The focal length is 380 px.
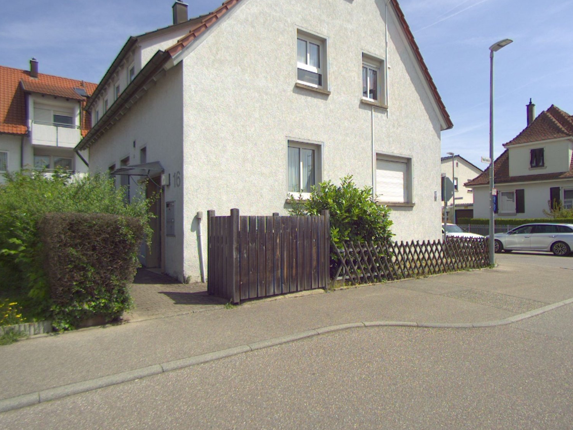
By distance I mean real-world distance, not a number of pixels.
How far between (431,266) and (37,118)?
2441 cm

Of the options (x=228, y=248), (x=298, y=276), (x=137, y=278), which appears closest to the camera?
(x=228, y=248)

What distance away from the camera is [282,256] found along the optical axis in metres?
6.68

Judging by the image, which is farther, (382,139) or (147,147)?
(382,139)

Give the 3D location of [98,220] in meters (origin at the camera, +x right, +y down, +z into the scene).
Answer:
(-2.36, 0.07, 4.77)

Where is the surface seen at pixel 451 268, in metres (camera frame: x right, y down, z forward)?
(4.31, 1.34, 9.94)

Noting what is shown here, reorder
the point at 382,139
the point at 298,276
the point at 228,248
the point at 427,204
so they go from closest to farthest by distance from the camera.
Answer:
the point at 228,248 → the point at 298,276 → the point at 382,139 → the point at 427,204

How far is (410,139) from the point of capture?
39.4 ft

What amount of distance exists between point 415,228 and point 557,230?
9.03 meters

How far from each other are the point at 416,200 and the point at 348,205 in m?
4.88

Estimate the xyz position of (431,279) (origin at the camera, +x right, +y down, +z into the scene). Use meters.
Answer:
(3.19, 1.36, 8.32)

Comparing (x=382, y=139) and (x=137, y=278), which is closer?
(x=137, y=278)

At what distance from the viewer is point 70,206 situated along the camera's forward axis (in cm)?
512

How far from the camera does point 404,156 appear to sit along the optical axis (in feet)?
39.4

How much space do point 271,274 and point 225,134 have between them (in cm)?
326

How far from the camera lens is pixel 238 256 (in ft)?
20.2

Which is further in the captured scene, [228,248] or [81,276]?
[228,248]

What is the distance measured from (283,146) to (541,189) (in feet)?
83.5

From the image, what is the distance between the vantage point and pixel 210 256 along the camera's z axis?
6.69 meters

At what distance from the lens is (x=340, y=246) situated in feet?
25.1

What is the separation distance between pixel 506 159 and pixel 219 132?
27490 mm

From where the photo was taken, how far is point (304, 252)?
6920 mm

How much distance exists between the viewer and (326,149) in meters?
9.83
